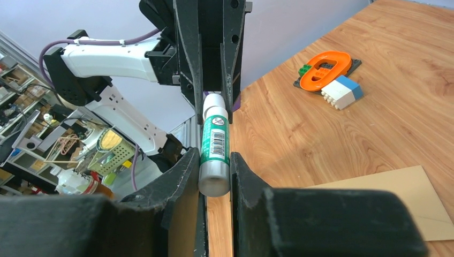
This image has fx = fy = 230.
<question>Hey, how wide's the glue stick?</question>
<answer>Around 17 millimeters.</answer>
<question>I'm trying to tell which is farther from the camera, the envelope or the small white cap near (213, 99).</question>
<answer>The envelope.</answer>
